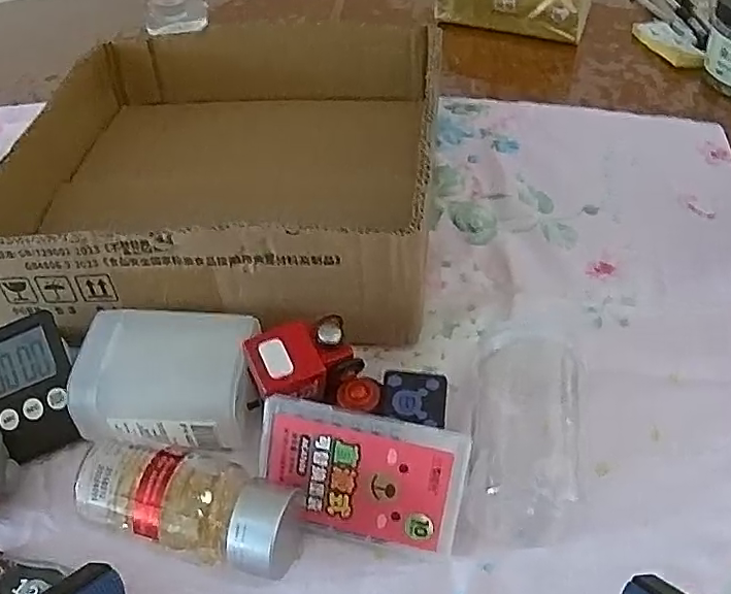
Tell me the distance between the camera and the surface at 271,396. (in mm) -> 317
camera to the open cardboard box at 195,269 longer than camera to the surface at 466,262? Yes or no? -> no
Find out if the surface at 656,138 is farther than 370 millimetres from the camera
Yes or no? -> yes
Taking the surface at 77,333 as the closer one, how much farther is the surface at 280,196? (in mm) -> 73
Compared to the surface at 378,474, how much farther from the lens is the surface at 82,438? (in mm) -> 47
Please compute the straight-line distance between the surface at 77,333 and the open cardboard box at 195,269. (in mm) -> 89
